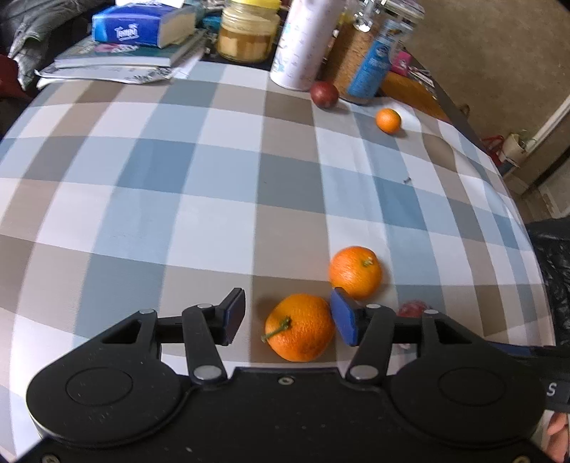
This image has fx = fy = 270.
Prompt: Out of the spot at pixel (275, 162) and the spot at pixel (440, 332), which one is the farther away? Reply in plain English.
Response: The spot at pixel (275, 162), by depth.

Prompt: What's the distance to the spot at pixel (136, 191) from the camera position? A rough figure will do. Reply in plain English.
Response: Depth: 20cm.

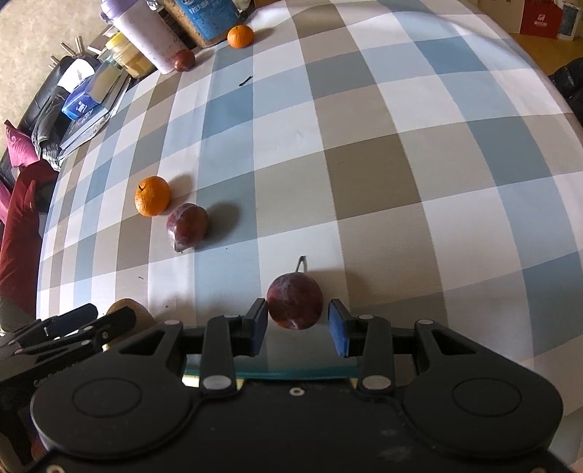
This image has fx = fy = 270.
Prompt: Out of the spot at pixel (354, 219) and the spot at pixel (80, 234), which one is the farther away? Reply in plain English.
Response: The spot at pixel (80, 234), by depth.

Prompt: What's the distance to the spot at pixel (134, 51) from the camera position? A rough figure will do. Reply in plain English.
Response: Depth: 34cm.

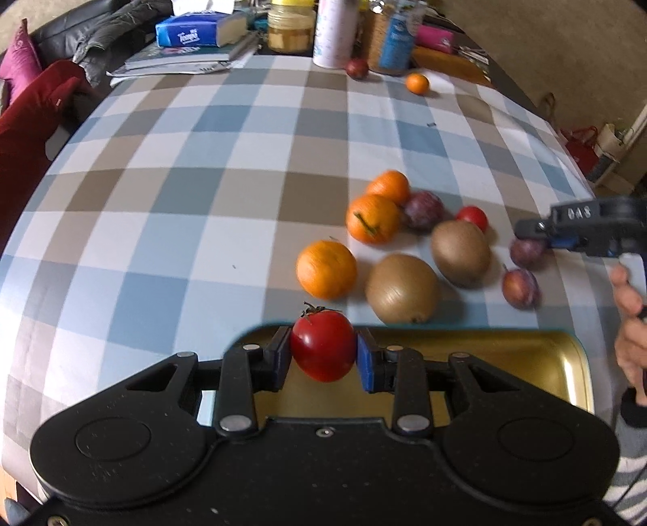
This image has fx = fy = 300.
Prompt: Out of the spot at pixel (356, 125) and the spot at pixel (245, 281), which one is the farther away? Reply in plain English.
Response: The spot at pixel (356, 125), by depth.

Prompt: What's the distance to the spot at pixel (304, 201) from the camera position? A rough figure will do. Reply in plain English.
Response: Depth: 28cm.

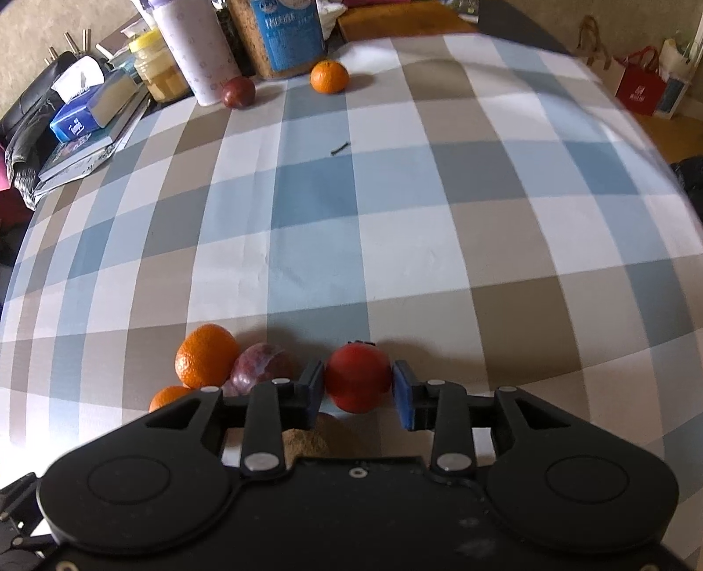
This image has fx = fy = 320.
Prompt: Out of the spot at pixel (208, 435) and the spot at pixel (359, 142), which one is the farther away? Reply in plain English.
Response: The spot at pixel (359, 142), by depth.

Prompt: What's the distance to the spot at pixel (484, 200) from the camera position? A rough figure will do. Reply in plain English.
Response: Depth: 22cm.

